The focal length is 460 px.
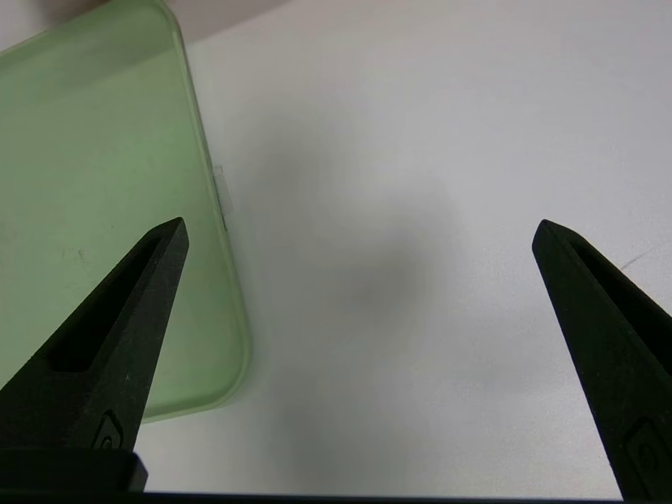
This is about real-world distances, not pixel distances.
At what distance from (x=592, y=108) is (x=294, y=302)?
0.620ft

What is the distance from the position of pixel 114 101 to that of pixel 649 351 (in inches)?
12.67

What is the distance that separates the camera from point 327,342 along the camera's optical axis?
0.845 ft

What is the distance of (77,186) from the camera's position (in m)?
0.30

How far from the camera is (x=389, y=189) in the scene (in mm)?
257

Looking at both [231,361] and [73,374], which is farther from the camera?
[231,361]

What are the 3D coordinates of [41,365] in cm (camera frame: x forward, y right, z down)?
(7.1, -4.7, 1.8)

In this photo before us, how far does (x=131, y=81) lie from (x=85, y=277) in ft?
0.44

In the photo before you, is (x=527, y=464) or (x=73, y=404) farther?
(x=527, y=464)

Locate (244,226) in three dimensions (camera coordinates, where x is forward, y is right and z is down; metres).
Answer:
(0.274, -0.056, -0.015)

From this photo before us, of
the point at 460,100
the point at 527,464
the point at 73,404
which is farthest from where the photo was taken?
the point at 460,100

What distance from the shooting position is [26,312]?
302mm

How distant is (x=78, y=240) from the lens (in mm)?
297

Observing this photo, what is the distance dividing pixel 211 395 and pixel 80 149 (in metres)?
0.19

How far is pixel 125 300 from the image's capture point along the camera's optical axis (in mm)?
88

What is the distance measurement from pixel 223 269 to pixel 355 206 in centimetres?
8.8

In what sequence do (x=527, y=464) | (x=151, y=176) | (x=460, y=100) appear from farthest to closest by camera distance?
(x=151, y=176), (x=460, y=100), (x=527, y=464)

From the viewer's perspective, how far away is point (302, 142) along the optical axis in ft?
0.89

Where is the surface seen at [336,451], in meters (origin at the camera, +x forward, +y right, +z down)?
(0.251, 0.000, 0.111)

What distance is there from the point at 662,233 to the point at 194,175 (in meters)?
0.26

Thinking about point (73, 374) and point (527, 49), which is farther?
point (527, 49)

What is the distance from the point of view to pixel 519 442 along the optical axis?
0.23 meters

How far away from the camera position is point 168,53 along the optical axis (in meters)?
0.29
